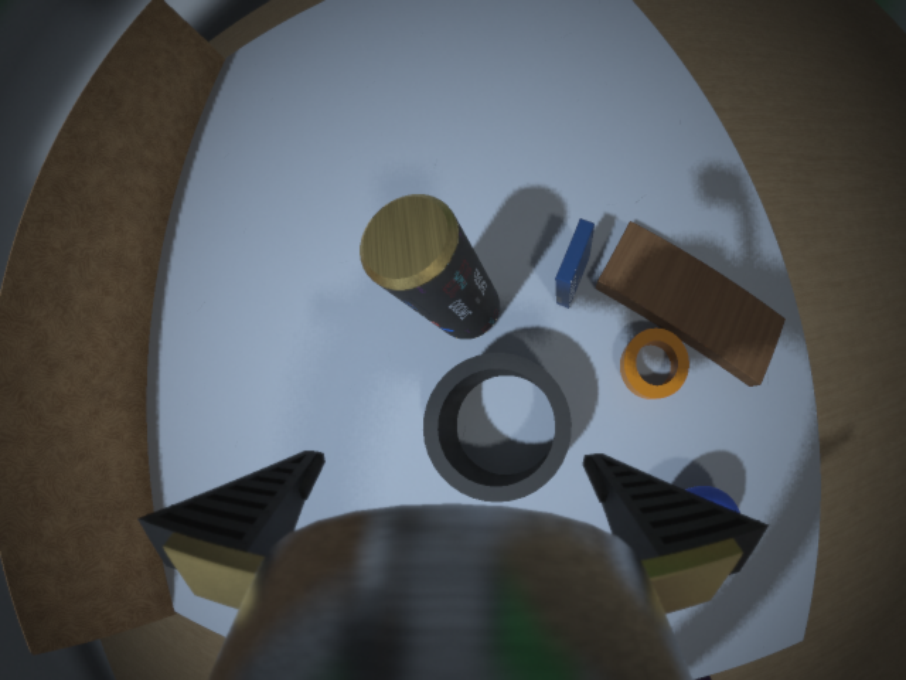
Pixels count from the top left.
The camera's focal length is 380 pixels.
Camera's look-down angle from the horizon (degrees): 71 degrees
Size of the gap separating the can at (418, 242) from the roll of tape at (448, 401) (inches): 1 inch
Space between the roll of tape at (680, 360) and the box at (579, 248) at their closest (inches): 2 inches
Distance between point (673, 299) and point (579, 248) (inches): 3 inches
